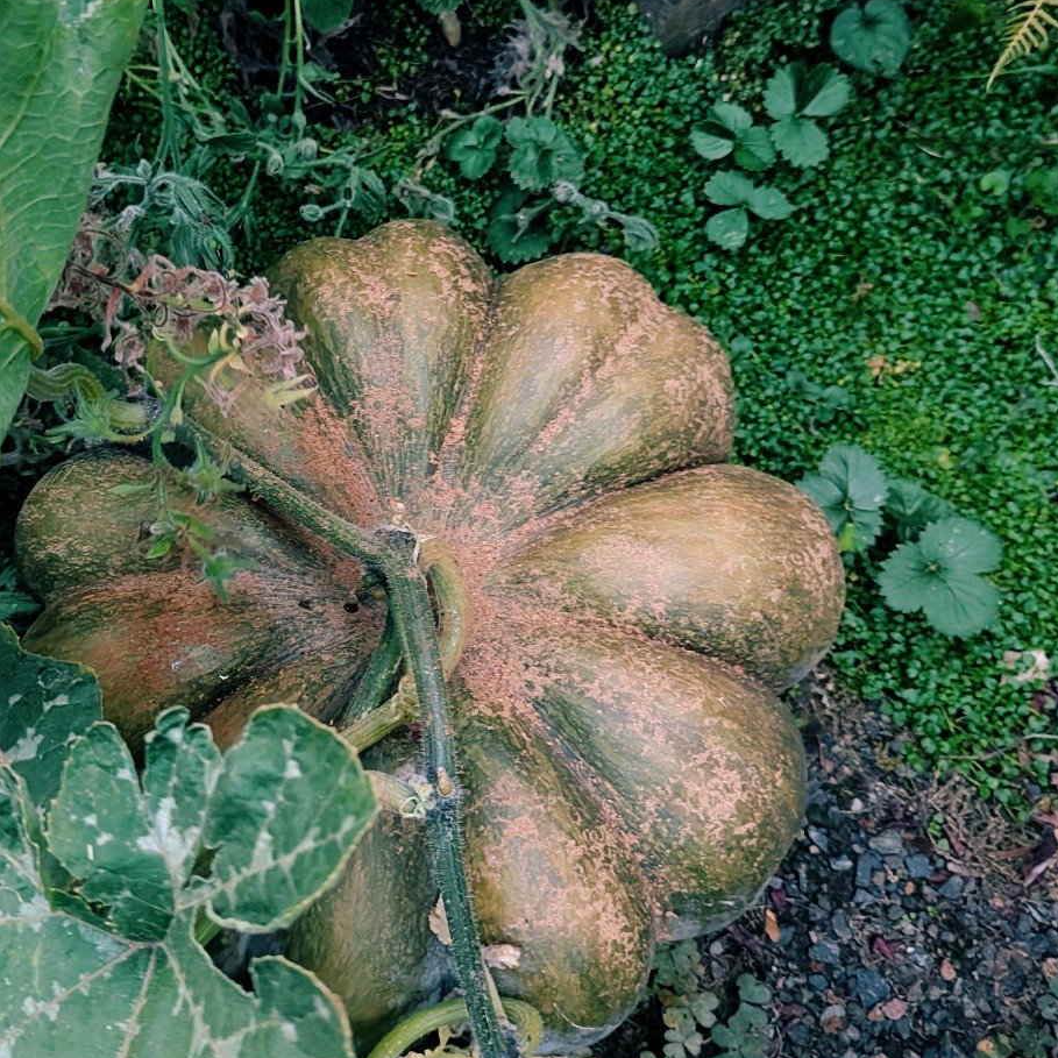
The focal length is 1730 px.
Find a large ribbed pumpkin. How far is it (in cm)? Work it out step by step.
Pixel: (544, 586)
Endpoints: (278, 271), (732, 914)
Size in pixels = √((732 - 278)² + (914 - 271)²) = 787 px
True size ≈ 31.9 cm
Depth = focal length · true size / size in pixels = 1730 · 31.9 / 787 = 70.1 cm
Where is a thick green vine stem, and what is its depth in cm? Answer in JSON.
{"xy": [481, 1021], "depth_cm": 56.7}
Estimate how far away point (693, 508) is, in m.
0.716
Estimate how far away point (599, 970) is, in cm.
65.9
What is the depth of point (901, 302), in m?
0.907
